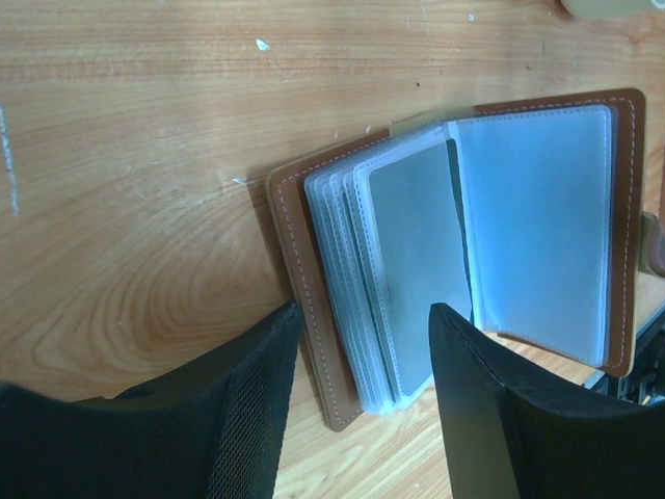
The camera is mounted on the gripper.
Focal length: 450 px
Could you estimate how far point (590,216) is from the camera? 5.6 inches
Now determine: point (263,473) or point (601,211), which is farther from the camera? Point (601,211)
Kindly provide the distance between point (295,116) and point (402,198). 1.7 inches
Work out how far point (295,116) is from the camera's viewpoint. 5.6 inches
